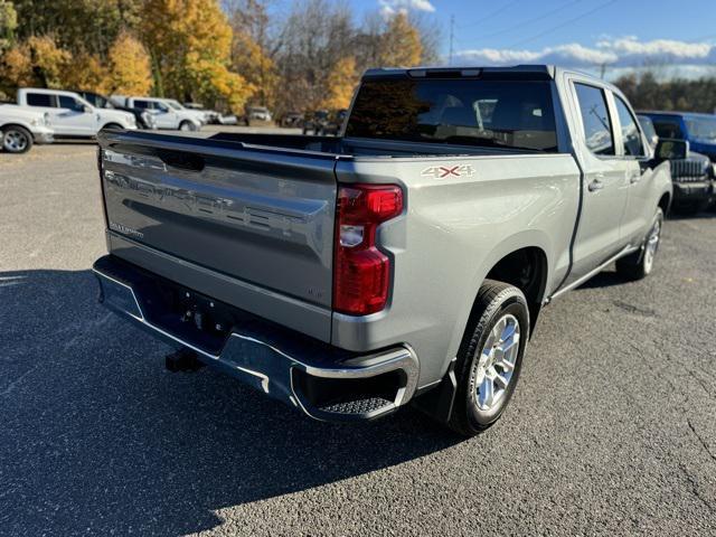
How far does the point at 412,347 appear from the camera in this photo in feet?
7.71

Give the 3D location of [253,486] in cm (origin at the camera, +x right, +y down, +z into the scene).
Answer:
(-51, 105, 262)

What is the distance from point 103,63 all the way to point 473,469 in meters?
36.4

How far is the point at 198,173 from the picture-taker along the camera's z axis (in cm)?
254

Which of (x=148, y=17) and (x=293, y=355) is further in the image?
(x=148, y=17)

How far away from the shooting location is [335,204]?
207 centimetres

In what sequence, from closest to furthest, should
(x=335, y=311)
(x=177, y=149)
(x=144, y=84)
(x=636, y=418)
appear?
(x=335, y=311), (x=177, y=149), (x=636, y=418), (x=144, y=84)

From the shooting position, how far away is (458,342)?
2605mm

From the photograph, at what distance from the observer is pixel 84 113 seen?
63.1 feet

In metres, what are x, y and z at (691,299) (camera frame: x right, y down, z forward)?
(3.51, 0.32, 5.70)

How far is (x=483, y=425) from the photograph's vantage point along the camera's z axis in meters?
3.00

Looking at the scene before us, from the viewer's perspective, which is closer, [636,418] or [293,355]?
[293,355]

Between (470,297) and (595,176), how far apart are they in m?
1.75

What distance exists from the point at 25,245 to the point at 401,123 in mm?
4781

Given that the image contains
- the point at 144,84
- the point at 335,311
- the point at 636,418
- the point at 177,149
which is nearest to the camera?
the point at 335,311

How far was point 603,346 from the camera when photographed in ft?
14.4

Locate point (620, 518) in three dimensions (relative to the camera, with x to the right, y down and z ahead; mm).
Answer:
(1210, 1153, 2500)

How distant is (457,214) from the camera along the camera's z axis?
7.86ft

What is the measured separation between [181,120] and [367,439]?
2827cm

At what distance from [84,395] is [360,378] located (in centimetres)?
203

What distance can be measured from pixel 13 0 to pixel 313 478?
38.1m

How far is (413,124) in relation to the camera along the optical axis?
4184 mm

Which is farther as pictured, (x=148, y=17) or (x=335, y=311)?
(x=148, y=17)
